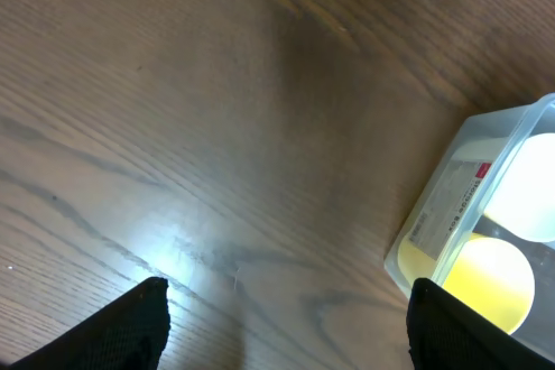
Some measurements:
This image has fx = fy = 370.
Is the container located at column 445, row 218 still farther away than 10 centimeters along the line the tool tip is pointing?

yes

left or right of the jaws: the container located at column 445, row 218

right

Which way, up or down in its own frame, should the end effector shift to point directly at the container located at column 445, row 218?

down

